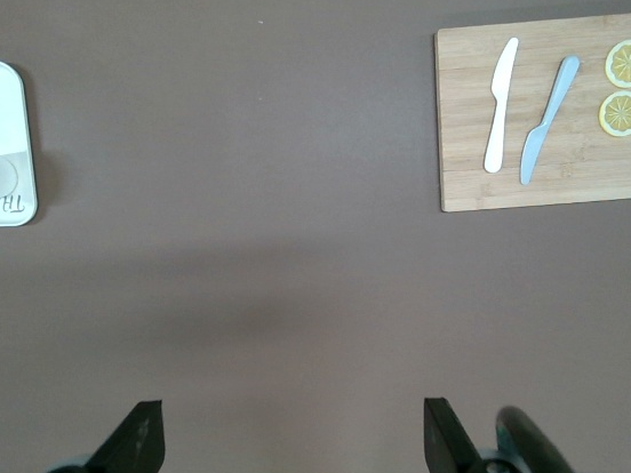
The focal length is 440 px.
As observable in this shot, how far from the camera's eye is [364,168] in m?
0.608

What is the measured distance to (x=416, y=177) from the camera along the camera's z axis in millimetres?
608

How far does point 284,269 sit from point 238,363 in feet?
0.521

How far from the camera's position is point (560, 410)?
0.647m

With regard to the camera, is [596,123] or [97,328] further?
[97,328]

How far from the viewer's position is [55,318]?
2.122 feet

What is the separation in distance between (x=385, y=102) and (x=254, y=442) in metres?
0.533

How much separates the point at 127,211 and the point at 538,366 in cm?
63.5

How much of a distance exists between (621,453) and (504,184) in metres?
0.456

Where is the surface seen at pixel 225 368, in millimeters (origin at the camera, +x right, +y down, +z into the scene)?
(-132, 195, 651)

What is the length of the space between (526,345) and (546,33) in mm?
428

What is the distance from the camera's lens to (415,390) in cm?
64.8

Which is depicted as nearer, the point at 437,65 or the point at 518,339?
the point at 437,65

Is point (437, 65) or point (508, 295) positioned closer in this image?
point (437, 65)

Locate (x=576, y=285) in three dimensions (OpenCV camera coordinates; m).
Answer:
(0.374, 0.070, 0.622)

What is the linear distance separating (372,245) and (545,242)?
24.5 cm

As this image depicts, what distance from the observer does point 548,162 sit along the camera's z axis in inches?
23.25

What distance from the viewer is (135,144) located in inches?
24.06

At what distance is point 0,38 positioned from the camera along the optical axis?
597 mm

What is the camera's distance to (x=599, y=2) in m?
0.572

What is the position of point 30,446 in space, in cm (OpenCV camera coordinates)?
(-43.9, 32.3, 67.5)
